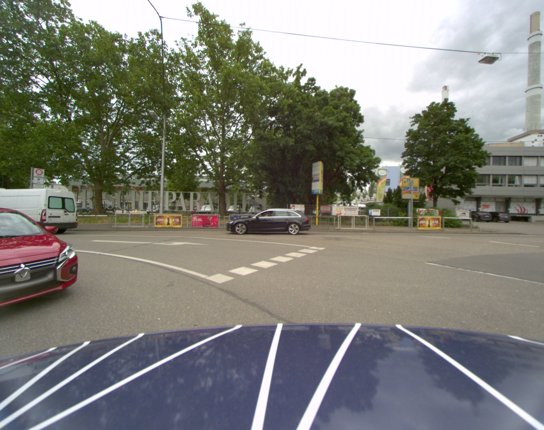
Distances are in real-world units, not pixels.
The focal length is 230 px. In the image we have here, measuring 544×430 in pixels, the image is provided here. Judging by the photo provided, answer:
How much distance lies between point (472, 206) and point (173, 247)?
50710mm

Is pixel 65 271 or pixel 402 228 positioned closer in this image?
pixel 65 271

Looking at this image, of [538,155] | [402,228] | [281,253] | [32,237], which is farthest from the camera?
[538,155]

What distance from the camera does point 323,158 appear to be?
1877 cm

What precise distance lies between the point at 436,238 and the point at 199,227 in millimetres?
14809

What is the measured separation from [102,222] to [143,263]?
16.6m

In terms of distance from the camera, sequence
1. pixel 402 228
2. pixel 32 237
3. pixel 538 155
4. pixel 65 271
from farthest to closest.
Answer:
pixel 538 155, pixel 402 228, pixel 32 237, pixel 65 271

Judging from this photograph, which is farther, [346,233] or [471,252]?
[346,233]

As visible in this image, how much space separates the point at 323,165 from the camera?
717 inches

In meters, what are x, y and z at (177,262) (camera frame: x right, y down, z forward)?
(-2.63, 1.32, 6.64)

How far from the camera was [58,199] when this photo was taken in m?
12.8

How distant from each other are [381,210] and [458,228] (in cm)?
656

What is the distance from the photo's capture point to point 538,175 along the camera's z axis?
120ft

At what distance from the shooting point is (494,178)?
3929 centimetres

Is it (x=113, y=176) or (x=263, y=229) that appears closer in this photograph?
(x=263, y=229)

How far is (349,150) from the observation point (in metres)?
18.4

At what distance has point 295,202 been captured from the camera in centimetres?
2109

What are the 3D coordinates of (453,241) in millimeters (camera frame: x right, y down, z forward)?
(9202, 1330, 11359)

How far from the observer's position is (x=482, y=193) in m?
37.2

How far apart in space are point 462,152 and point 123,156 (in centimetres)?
2919

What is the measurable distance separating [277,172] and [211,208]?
8552 mm

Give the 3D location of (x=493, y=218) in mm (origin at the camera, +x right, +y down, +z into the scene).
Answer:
(33754, 476, 33858)

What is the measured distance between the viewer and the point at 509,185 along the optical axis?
36.9m
